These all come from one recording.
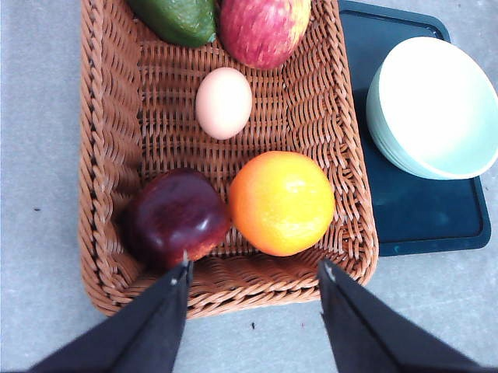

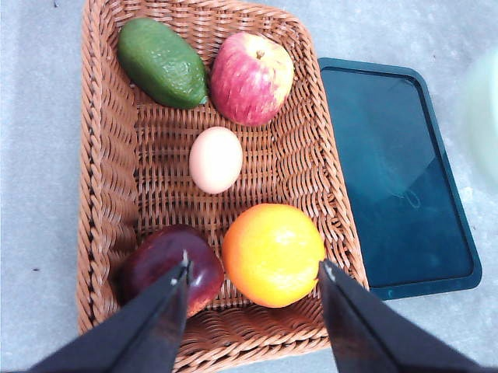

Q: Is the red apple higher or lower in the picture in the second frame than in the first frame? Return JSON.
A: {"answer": "higher"}
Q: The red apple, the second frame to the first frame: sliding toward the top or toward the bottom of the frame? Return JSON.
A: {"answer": "toward the bottom"}
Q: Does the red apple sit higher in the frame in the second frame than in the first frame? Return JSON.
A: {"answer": "yes"}
